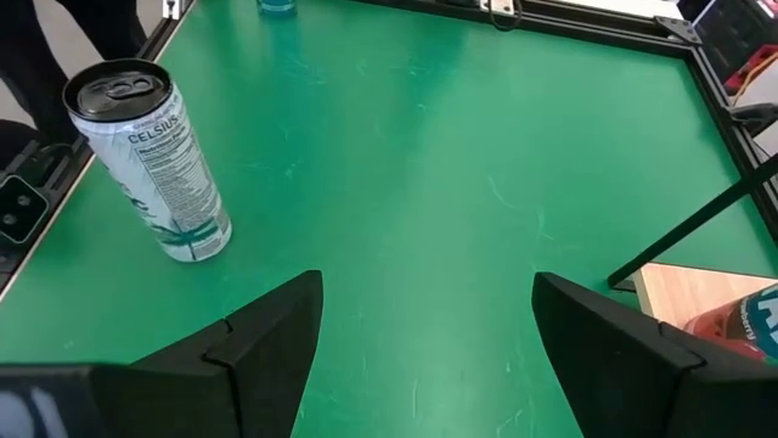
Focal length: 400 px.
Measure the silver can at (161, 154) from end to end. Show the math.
True span ≈ 15.6 cm
Opposite edges: (96, 63), (225, 244)
Span in pixels = sqrt((225 - 96)^2 + (244 - 63)^2) = 222 px
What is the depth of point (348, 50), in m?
0.511
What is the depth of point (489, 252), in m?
0.379
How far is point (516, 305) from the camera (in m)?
0.352
